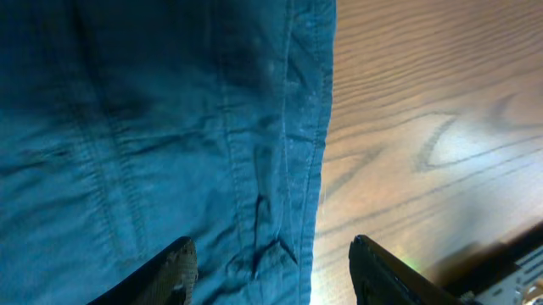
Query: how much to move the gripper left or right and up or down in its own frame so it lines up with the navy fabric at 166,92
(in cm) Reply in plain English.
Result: It's 6.1 cm to the left and 3.4 cm up.
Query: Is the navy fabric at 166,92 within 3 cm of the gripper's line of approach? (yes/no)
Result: No
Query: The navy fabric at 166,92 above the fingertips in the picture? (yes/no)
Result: Yes.
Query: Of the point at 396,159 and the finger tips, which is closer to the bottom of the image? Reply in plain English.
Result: The finger tips are nearer the bottom of the image than the point at 396,159.
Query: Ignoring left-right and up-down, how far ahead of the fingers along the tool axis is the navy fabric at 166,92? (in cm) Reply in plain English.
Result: Approx. 8.7 cm.
